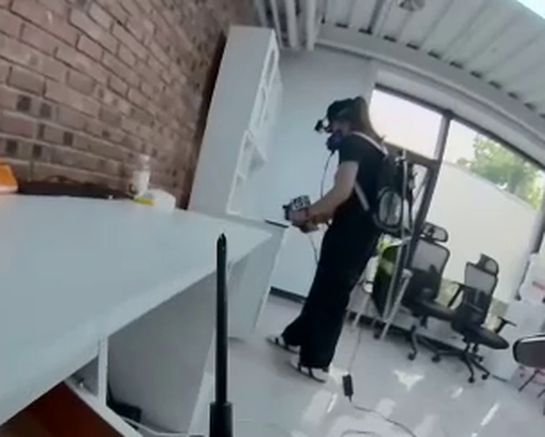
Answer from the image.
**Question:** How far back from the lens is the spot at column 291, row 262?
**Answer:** ~279.9 centimetres

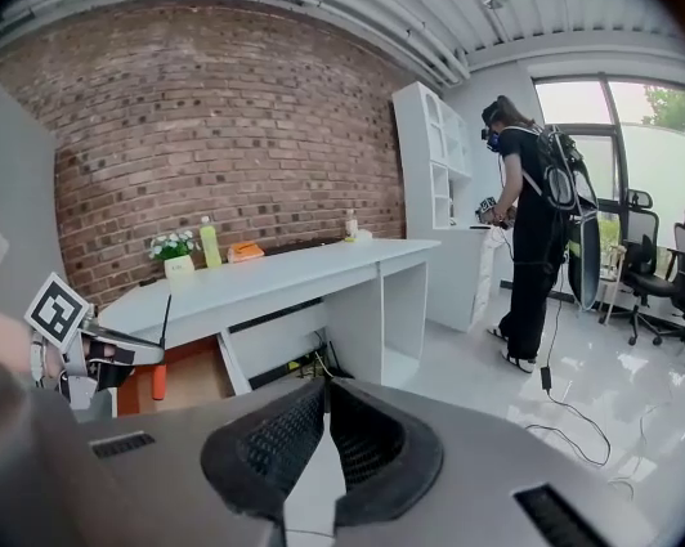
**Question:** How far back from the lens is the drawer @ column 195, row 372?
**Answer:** ~39.8 centimetres

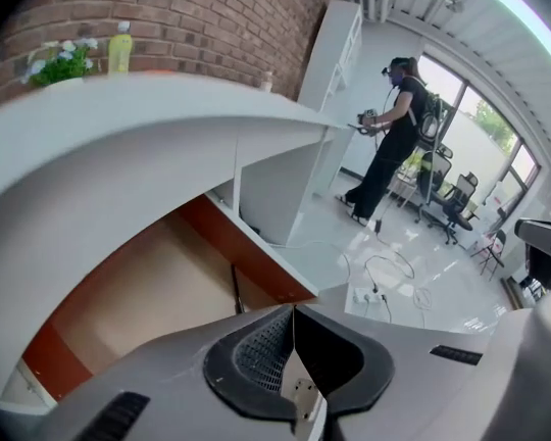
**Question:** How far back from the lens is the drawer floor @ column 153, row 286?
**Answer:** ~18.0 centimetres

